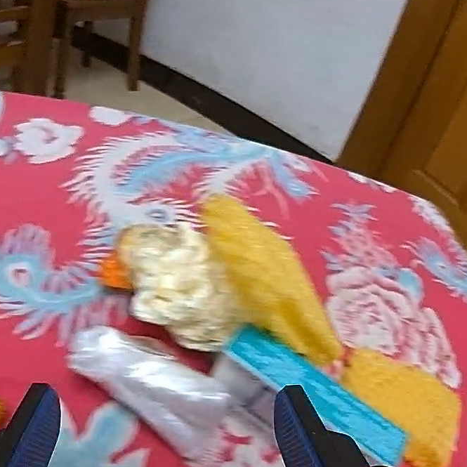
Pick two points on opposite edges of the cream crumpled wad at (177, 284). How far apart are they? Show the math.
Actual span ≈ 4.7 cm
Edges: (141, 321), (212, 250)
Span in pixels = √((212 − 141)² + (321 − 250)²) = 100 px
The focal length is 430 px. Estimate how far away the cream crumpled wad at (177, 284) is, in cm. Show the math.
Depth = focal length × actual span / span in pixels = 430 × 4.7 / 100 = 20.2 cm
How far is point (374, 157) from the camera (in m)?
1.404
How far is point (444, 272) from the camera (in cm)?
34.5
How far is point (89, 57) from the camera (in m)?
1.891
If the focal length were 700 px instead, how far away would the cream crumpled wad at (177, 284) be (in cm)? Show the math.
Depth = focal length × actual span / span in pixels = 700 × 4.7 / 100 = 32.9 cm
